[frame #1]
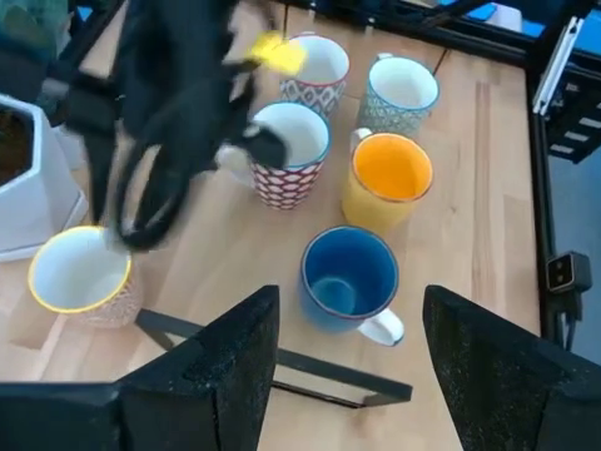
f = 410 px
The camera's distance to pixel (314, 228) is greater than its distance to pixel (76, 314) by 0.136 meters.
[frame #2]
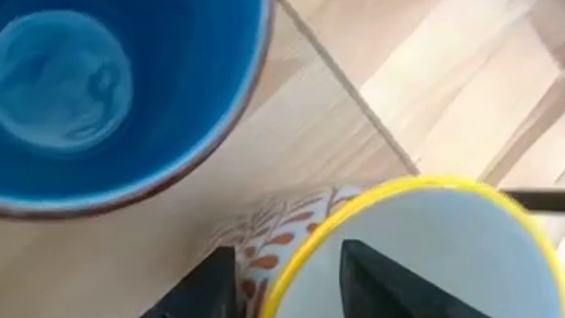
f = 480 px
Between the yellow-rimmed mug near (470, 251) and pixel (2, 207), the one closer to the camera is pixel (2, 207).
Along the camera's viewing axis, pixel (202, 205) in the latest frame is 0.195 meters out.
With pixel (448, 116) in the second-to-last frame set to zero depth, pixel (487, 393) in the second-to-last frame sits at -0.601 meters.
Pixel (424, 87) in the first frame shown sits 0.484 meters from the camera.
